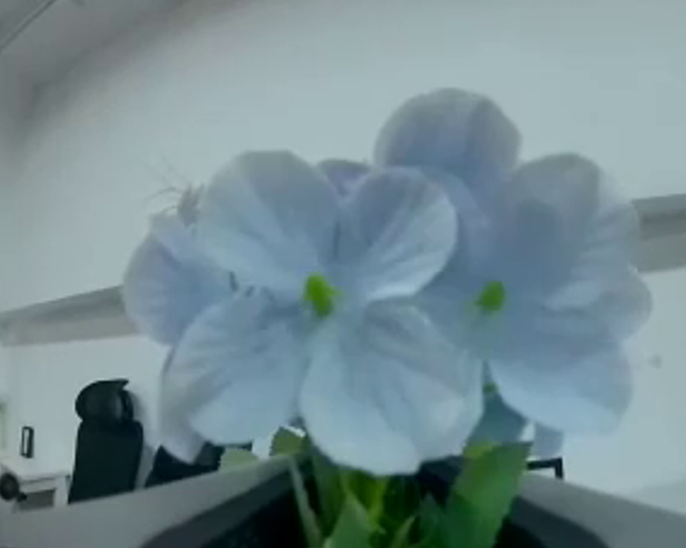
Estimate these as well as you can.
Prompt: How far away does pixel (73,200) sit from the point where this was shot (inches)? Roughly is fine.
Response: 59 in

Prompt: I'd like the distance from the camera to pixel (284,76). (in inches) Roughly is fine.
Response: 47 in

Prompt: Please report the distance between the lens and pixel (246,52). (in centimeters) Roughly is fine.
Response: 132 cm

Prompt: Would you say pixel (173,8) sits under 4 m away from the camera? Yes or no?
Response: yes

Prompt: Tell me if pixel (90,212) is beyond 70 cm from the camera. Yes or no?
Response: yes

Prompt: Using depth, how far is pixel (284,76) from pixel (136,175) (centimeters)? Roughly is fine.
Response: 69 cm

